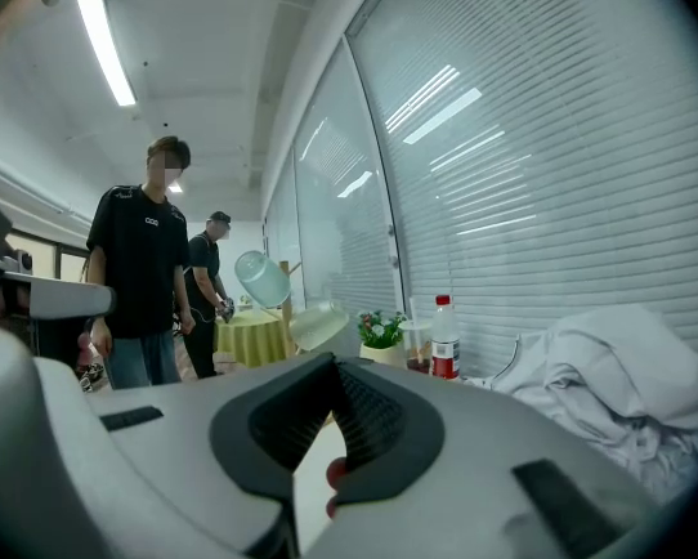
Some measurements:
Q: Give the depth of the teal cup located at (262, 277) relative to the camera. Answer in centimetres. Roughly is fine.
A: I'd estimate 28 centimetres.
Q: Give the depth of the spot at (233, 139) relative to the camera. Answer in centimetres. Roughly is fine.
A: I'd estimate 237 centimetres.
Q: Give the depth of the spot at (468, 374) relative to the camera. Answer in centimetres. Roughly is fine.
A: I'd estimate 49 centimetres.
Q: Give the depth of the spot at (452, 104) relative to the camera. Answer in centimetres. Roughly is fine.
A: I'd estimate 37 centimetres.
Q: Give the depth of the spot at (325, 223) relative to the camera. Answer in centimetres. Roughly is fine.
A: I'd estimate 113 centimetres.
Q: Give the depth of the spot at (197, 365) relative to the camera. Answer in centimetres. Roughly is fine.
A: I'd estimate 136 centimetres.
